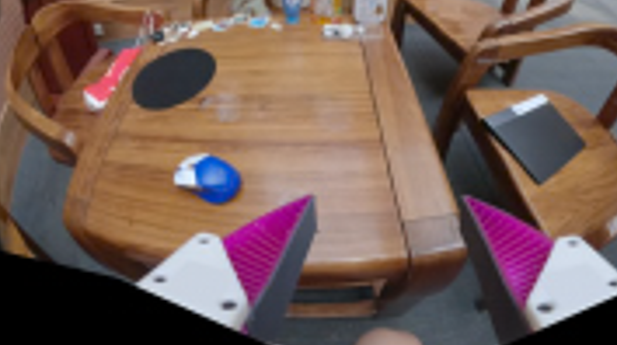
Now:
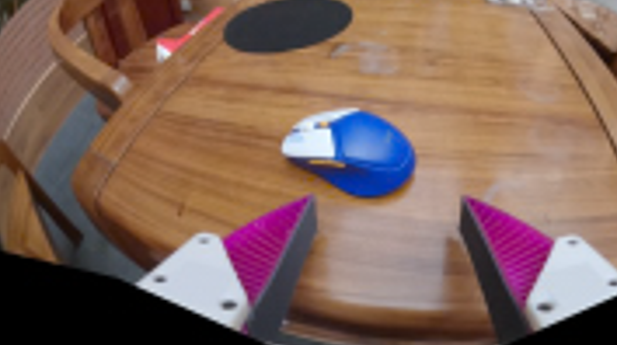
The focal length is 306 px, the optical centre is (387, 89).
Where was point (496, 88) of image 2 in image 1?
[303, 124]
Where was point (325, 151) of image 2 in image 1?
[193, 181]
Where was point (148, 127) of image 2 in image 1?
[100, 173]
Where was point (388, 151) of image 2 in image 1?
[223, 179]
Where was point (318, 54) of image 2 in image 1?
[191, 108]
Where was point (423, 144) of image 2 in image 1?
[248, 170]
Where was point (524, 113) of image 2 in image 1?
[319, 141]
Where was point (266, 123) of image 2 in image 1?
[165, 164]
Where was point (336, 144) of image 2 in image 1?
[197, 177]
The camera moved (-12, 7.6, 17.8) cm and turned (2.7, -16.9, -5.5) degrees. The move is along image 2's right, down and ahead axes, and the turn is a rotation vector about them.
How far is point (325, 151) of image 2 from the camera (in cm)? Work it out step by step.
Match in image 1: (193, 181)
Lens distortion: too large to triangulate
Depth ≈ 21.7 cm
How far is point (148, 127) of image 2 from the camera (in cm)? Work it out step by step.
Match in image 1: (100, 173)
Lens distortion: too large to triangulate
Depth ≈ 26.0 cm
